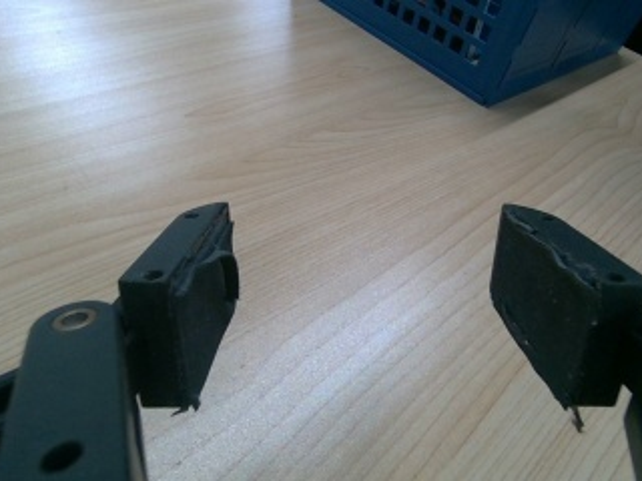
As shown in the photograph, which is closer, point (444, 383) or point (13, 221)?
point (444, 383)

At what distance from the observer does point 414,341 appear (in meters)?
0.190

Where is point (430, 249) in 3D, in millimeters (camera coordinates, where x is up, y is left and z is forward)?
(-5, -58, 228)

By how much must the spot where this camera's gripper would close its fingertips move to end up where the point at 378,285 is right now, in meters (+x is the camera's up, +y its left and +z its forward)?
(-0.014, -0.014, 0.095)

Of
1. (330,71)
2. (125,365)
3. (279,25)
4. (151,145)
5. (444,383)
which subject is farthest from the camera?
(279,25)

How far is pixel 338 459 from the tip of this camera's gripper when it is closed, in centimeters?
8.3

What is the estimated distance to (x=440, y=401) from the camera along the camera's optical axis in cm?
17.4

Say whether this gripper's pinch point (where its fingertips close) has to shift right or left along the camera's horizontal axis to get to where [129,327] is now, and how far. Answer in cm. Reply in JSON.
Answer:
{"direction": "left", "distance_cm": 4.7}

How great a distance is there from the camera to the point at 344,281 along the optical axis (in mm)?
207

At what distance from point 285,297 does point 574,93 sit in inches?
13.13

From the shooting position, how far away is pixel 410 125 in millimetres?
302

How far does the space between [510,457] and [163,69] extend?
30.6 cm

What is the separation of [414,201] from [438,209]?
0.015 m

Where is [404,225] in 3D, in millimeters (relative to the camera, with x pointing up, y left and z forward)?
(8, -46, 237)

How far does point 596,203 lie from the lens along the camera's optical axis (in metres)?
0.274

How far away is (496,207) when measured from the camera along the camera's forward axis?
0.257 m

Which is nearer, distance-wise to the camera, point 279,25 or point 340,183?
point 340,183

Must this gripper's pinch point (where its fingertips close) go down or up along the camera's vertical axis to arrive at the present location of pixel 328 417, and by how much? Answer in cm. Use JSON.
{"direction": "down", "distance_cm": 6.0}

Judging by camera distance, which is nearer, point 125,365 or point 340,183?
point 125,365

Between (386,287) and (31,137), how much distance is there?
20.8 centimetres

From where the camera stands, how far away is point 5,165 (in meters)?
0.226

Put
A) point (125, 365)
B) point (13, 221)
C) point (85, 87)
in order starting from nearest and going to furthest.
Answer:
1. point (125, 365)
2. point (13, 221)
3. point (85, 87)

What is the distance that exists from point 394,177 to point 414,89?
112 mm

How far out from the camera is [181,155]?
0.818 ft

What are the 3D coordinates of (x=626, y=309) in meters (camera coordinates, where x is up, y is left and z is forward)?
(-0.011, -0.050, 0.069)

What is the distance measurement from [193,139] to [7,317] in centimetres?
13.3

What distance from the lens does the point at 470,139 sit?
301 mm
